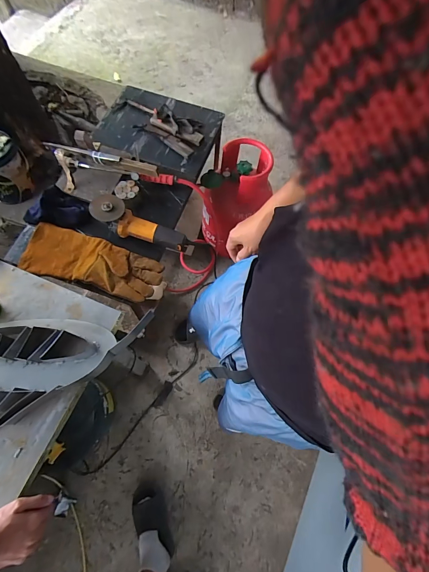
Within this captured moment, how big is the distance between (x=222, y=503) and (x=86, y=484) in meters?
0.54

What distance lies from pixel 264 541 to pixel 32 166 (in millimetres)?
1917

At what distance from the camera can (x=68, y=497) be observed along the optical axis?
1.18 m

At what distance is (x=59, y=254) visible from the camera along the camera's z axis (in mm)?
897

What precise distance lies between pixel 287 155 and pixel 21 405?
1.86 metres

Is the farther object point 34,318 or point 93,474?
point 93,474

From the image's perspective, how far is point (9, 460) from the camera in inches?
22.17

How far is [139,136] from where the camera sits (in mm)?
1091

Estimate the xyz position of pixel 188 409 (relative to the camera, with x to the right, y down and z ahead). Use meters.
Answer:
(-0.110, 0.533, 1.307)

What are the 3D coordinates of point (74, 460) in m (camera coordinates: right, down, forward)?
(-0.440, 0.548, 0.953)

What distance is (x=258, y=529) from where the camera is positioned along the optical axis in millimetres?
1159

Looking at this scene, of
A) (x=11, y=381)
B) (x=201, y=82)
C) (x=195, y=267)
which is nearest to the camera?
(x=11, y=381)

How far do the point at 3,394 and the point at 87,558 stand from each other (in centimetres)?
95.2

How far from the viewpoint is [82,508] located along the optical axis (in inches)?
45.96

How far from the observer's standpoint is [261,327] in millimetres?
379

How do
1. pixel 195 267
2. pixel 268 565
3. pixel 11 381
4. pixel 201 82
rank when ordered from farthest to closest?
pixel 201 82 > pixel 195 267 > pixel 268 565 > pixel 11 381

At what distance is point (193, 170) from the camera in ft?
3.41

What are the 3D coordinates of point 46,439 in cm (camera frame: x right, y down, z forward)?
(-32.0, 29.3, 57.8)

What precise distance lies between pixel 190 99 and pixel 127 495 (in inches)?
100.03

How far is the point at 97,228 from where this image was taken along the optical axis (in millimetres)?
951

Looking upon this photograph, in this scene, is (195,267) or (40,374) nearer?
(40,374)

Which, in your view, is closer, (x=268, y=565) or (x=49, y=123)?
(x=268, y=565)

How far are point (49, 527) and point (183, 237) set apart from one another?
3.898 ft
